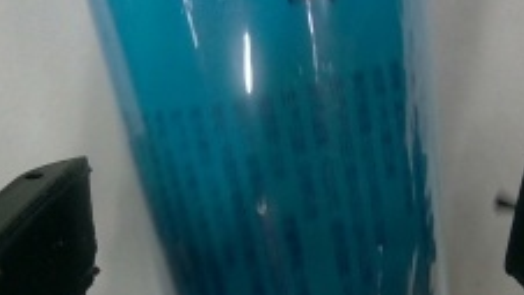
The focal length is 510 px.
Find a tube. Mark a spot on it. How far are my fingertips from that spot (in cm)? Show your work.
Where the fingertips would meet: pixel (289, 191), depth ≈ 11.2 cm
Tube: pixel (293, 163), depth ≈ 7.1 cm
Forward = object depth − fingertip depth = 7.1 − 11.2 = -4.1 cm
Right of the fingertips ≈ -0.3 cm
Down from the fingertips ≈ -0.6 cm
Total distance = √(forward² + right² + down²) = √((-4.1)² + (-0.3)² + (-0.6)²) = 4.2 cm
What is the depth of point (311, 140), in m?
0.070
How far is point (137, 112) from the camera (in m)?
0.077
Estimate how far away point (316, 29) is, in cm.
6.6
